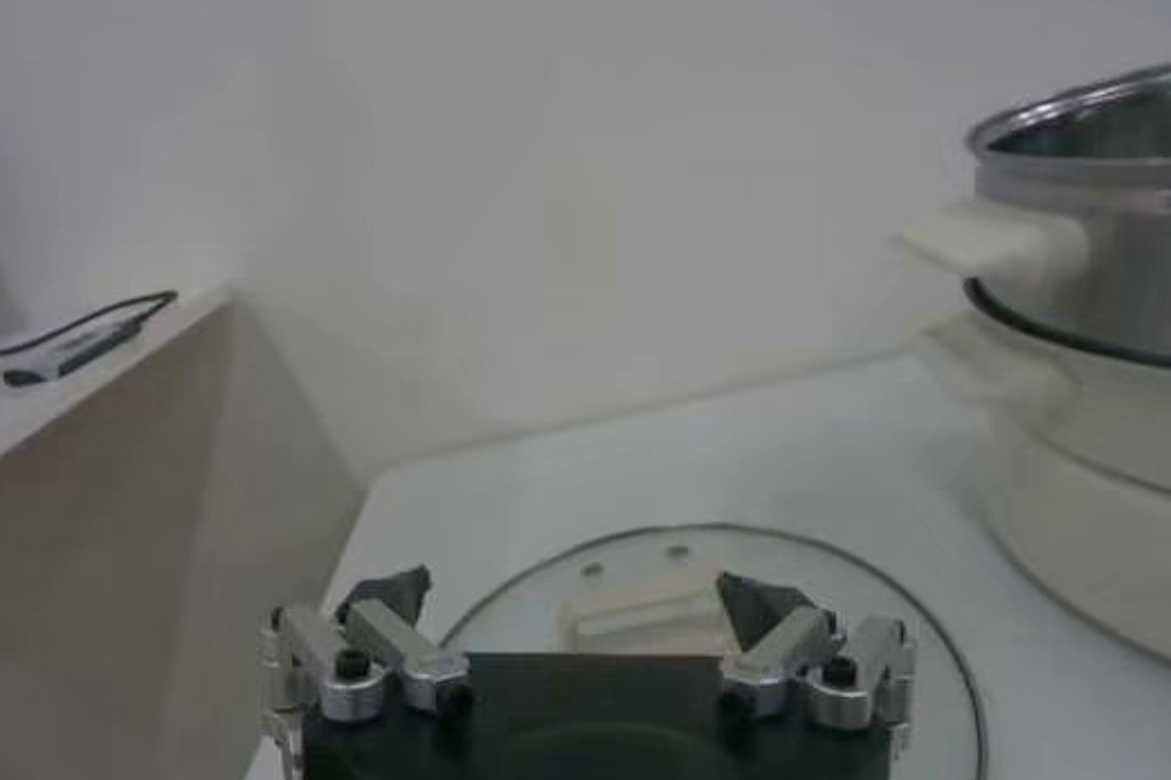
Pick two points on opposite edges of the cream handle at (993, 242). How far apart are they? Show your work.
Real size: about 6.9 cm
Edge pixels: (915, 227), (1085, 260)
Apparent size = sqrt((1085 - 915)^2 + (260 - 227)^2) = 173 px
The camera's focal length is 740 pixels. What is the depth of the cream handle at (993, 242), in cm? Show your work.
Distance = focal length * real size / apparent size = 740 * 6.9 / 173 = 29.5 cm
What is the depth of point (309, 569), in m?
0.746
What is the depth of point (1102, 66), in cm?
56.5
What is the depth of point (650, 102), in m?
0.572
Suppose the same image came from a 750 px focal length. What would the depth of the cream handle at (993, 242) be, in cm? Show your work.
Distance = focal length * real size / apparent size = 750 * 6.9 / 173 = 29.9 cm
